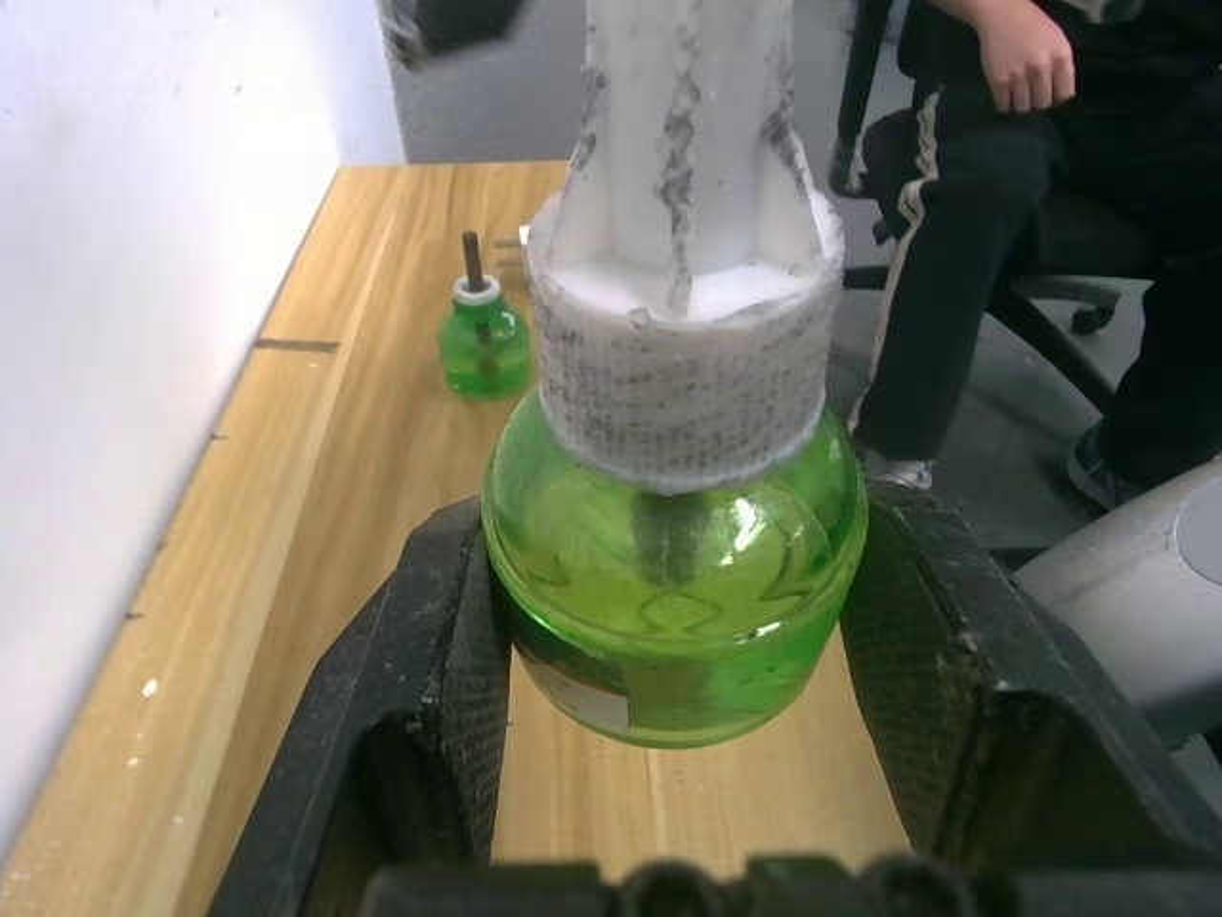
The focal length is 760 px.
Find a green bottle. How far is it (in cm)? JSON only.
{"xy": [669, 602], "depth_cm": 6.9}
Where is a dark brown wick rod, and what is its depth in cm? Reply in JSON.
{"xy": [478, 285], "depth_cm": 34.6}
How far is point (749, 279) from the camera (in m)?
0.057
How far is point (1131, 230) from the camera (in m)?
0.884
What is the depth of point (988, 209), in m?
0.865
